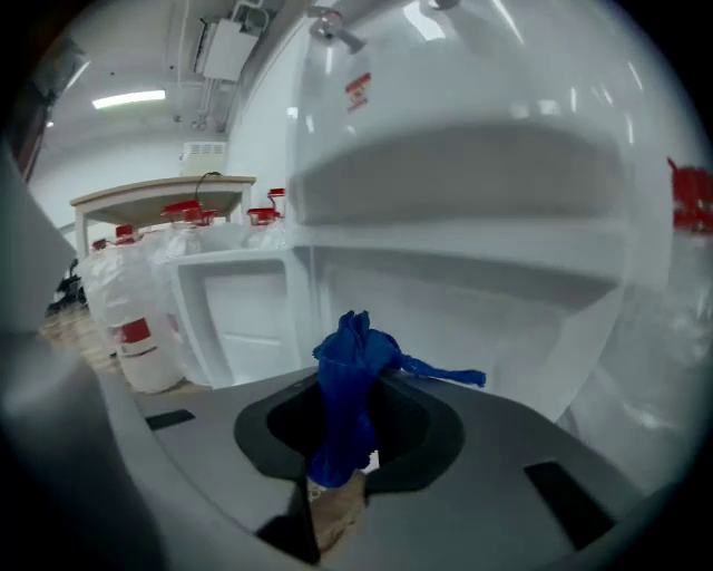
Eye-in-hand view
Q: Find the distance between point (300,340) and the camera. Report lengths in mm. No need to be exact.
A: About 267 millimeters.
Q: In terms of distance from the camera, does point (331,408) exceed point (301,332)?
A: No.
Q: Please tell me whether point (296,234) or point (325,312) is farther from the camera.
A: Point (325,312).
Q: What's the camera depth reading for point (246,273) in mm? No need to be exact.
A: About 252 millimeters.
